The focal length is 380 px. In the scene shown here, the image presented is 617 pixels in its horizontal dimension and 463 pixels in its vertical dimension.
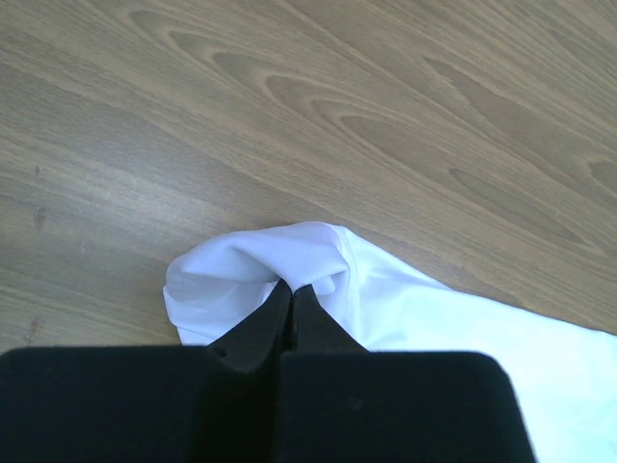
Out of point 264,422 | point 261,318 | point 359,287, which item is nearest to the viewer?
point 264,422

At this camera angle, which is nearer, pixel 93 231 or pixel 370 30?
pixel 93 231

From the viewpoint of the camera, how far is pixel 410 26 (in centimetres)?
28.5

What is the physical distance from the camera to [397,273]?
0.262m

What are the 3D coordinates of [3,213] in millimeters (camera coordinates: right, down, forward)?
(-162, -12, 197)

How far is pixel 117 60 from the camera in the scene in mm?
218

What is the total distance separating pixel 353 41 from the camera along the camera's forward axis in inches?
10.56

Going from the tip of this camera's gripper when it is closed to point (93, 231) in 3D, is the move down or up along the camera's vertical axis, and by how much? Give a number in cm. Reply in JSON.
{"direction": "up", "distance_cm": 2.2}

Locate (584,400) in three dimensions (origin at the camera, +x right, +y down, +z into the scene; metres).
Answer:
(0.230, 0.138, 0.313)

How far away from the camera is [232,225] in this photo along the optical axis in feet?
0.771

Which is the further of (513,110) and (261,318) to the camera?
(513,110)

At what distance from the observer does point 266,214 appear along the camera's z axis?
24.2 cm

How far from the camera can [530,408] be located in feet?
0.973

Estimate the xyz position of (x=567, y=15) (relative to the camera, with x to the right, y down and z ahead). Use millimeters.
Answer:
(234, -201, 341)

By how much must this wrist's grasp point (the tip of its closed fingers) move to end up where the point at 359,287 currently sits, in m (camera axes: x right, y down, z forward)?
(0.038, 0.016, 0.103)

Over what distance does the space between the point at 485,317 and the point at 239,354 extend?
0.260m

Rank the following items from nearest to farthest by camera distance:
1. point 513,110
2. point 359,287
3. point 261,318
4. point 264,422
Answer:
point 264,422
point 261,318
point 359,287
point 513,110

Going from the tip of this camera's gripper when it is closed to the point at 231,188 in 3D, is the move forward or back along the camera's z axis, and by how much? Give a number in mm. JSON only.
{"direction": "forward", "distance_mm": 87}

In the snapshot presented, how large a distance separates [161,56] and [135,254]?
120mm

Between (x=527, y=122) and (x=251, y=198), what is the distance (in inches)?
9.76

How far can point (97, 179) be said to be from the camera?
0.695ft

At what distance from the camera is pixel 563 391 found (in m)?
0.308

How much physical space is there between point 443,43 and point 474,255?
0.168 meters

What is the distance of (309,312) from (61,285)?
16.9 centimetres

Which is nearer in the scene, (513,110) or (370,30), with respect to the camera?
(370,30)

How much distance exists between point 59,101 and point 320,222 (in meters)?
0.166

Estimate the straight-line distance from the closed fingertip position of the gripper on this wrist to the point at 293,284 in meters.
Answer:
0.016
